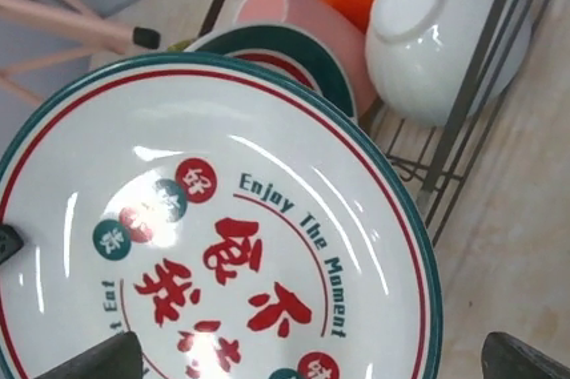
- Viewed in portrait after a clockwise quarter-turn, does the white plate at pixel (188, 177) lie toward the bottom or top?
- Top.
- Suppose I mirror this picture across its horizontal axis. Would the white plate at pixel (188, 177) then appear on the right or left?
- Left.
